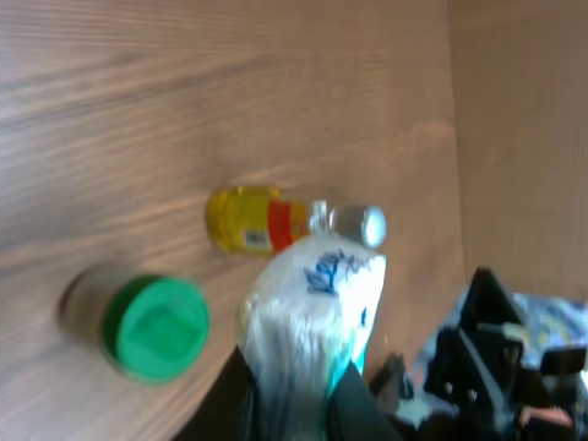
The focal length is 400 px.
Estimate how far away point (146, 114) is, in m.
0.322
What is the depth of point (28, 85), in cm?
25.8
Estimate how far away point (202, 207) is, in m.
0.368
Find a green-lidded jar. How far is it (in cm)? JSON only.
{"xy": [134, 311], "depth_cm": 23.6}
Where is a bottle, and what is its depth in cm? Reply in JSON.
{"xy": [256, 222], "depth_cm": 33.4}
